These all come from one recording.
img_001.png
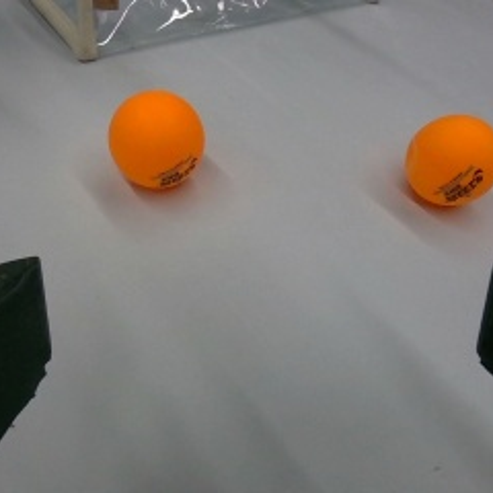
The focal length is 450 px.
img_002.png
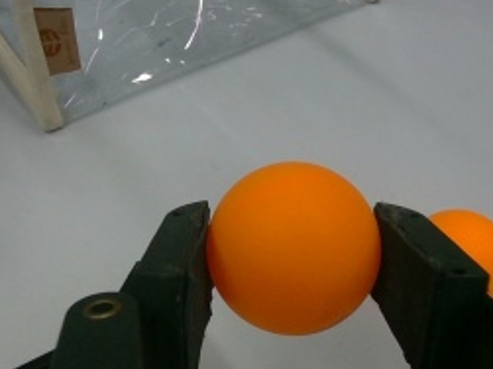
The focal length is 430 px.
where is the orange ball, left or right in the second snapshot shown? right
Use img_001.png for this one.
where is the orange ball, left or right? left
